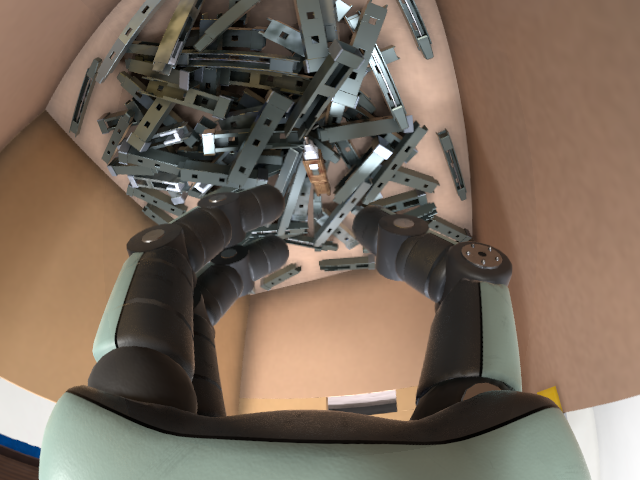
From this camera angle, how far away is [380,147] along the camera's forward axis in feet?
0.712

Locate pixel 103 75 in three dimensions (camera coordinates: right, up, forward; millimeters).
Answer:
(-179, 136, 149)

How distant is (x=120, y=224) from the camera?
0.268 meters

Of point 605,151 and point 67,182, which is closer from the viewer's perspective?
point 605,151

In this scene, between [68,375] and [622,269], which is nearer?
[622,269]

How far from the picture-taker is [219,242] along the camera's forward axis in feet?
0.366

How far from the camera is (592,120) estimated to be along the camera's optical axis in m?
0.063

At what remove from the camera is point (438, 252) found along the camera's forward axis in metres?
0.101

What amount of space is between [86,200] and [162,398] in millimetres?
306

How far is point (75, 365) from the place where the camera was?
6.62 inches

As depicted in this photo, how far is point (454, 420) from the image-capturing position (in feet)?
0.110

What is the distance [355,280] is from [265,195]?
0.291 m

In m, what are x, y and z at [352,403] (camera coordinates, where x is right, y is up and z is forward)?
(0.297, -1.495, 2.212)

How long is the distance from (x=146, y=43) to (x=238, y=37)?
0.282 feet

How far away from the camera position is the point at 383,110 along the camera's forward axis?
220 millimetres

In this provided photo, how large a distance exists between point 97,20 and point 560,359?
447mm

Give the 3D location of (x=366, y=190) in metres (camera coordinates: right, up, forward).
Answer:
(0.045, 0.048, 0.264)

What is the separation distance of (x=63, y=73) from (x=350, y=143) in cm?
30.0

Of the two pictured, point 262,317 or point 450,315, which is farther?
point 262,317

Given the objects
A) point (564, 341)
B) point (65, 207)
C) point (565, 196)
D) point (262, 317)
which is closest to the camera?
point (565, 196)

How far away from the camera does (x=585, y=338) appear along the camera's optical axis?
105 mm

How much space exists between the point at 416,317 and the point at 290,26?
335mm

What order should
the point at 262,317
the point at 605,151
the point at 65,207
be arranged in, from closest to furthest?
the point at 605,151, the point at 65,207, the point at 262,317
